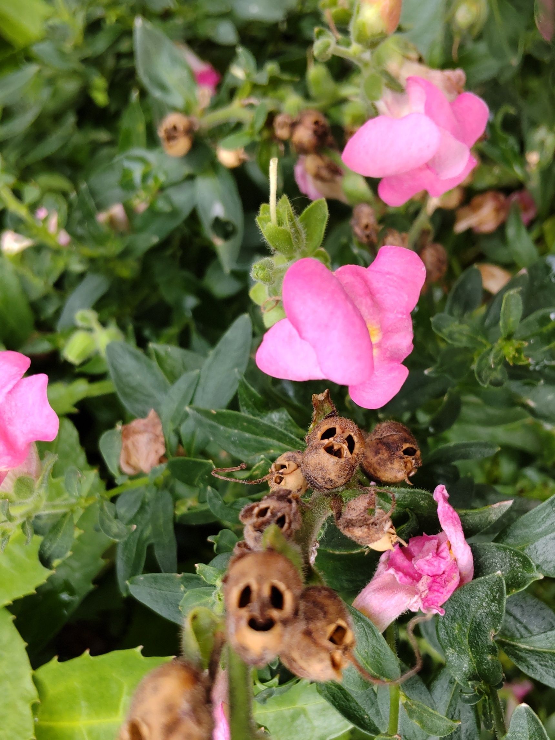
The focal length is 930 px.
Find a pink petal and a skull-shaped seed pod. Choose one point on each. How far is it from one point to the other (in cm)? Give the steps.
Pink petal: pixel (327, 321), depth ~ 11.8 cm
Skull-shaped seed pod: pixel (260, 603), depth ~ 10.5 cm
Offset across the image ~ 3.4 cm
Depth offset = 11.8 - 10.5 = 1.3 cm
Total distance = sqrt(offset across the image**2 + depth offset**2) = sqrt(3.4**2 + 1.3**2) = 3.6 cm
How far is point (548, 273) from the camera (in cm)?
17.6
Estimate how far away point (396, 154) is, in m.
0.145
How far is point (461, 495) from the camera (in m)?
0.151
